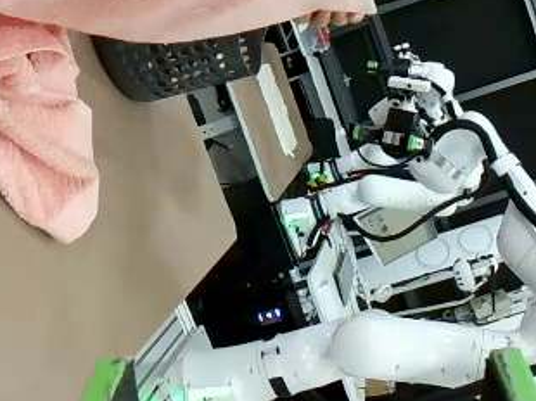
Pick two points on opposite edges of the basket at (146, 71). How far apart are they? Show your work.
True span ≈ 23.1 cm
Edges: (105, 69), (259, 63)
Apparent span = √((259 − 105)² + (69 − 63)²) = 154 px
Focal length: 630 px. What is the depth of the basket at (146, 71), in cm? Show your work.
Depth = focal length × true span ÷ apparent span = 630 × 23.1 ÷ 154 = 94.5 cm
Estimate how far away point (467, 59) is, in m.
4.100
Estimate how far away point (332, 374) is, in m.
1.045
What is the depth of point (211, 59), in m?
0.874
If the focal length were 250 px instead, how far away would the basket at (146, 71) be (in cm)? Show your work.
Depth = focal length × true span ÷ apparent span = 250 × 23.1 ÷ 154 = 37.5 cm
